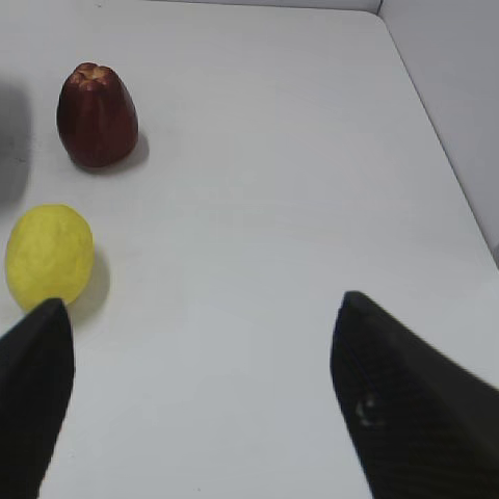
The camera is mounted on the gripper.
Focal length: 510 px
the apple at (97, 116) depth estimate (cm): 41.9
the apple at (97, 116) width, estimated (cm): 6.7
